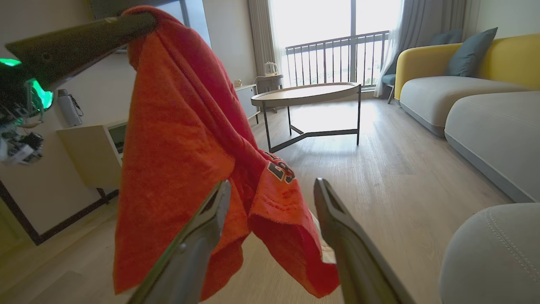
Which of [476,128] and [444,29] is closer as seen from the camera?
[476,128]

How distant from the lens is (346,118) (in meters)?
2.341

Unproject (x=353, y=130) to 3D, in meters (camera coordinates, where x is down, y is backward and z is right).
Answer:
(-0.150, -1.582, 0.636)

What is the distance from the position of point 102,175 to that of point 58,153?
265mm

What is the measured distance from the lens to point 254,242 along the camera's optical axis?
0.837m

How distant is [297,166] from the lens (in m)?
1.420

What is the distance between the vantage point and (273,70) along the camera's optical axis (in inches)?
127.70

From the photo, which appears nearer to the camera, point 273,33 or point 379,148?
point 379,148

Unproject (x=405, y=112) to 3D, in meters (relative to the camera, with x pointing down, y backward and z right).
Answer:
(-0.412, -2.243, 1.473)

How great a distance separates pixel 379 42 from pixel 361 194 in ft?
9.778

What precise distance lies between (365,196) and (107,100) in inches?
66.68

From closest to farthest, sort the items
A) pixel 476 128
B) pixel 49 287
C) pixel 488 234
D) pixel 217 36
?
1. pixel 488 234
2. pixel 49 287
3. pixel 476 128
4. pixel 217 36

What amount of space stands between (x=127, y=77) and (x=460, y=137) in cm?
220.6

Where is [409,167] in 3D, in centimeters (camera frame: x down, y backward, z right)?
(10.1, -119.3, 80.5)

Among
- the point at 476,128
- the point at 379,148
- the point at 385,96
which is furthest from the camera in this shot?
the point at 385,96

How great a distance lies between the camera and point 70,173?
119.8 cm

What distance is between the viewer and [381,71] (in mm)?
3157

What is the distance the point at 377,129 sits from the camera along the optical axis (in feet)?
6.121

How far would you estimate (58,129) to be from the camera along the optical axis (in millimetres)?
1136

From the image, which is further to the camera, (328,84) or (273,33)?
(273,33)

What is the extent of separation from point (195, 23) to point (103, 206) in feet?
5.977

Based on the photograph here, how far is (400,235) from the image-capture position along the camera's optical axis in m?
0.763

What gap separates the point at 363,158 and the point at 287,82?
2.605 meters
